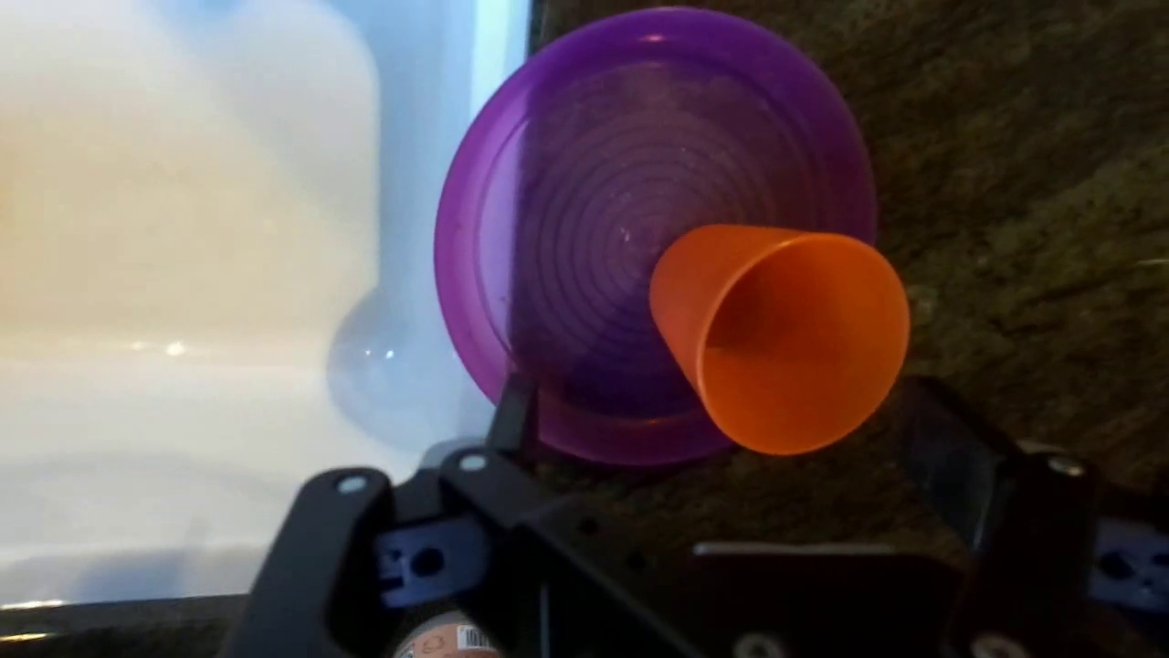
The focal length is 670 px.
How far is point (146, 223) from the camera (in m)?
0.45
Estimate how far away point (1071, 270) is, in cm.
34.6
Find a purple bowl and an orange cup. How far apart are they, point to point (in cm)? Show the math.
Purple bowl: at (668, 129), depth ≈ 27.9 cm
Orange cup: at (777, 300), depth ≈ 28.1 cm
Offset across the image ≈ 8.5 cm
Depth offset = 28.1 − 27.9 = 0.2 cm
Total distance = √(offset across the image² + depth offset²) = √(8.5² + 0.2²) = 8.5 cm
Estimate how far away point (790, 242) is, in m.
0.21
